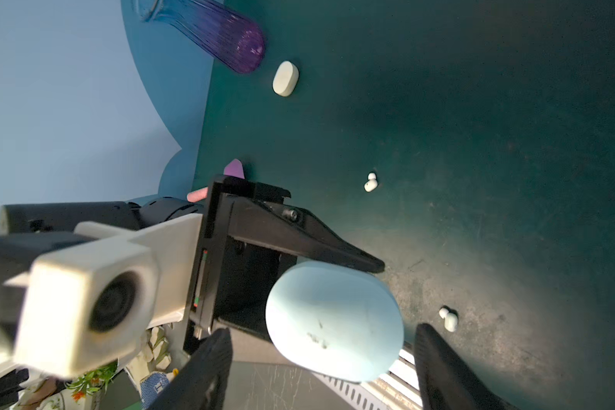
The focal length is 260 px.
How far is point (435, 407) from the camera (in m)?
0.086
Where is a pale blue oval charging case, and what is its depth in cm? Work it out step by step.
Location: (335, 323)
Edges: (267, 300), (404, 341)
Span in pixels = √((404 − 267)² + (341 − 300)²) = 143 px
True span ≈ 6.0 cm
Depth = focal length × true span ÷ span in pixels = 260 × 6.0 ÷ 143 = 10.9 cm
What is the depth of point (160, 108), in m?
0.621
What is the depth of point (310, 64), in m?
0.502
